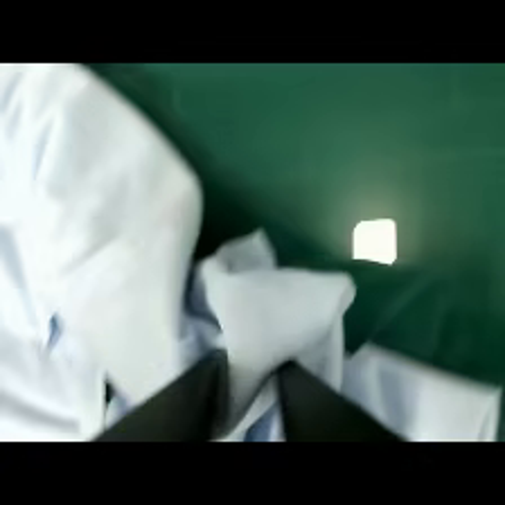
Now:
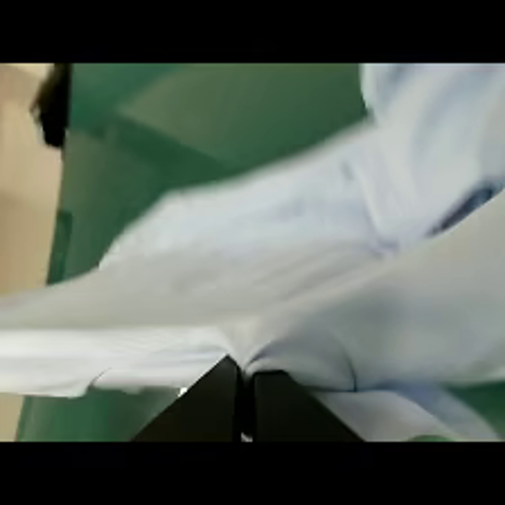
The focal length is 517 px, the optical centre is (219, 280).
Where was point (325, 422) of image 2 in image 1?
on the gripper
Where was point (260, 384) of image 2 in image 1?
on the gripper
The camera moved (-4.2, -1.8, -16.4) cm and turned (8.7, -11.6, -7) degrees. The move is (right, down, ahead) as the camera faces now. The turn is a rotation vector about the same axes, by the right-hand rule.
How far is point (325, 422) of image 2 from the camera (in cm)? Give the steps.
Match in image 1: it moves with the camera, so can't triangulate
Depth by eye ≈ 13.3 cm
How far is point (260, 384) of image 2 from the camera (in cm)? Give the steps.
Match in image 1: it moves with the camera, so can't triangulate
Depth by eye ≈ 16.2 cm
